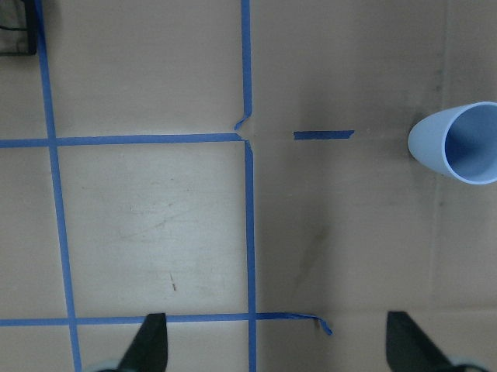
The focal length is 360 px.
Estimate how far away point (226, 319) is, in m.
0.485
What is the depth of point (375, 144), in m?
0.447
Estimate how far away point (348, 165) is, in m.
0.451
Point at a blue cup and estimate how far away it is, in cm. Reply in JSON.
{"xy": [460, 142], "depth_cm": 42.7}
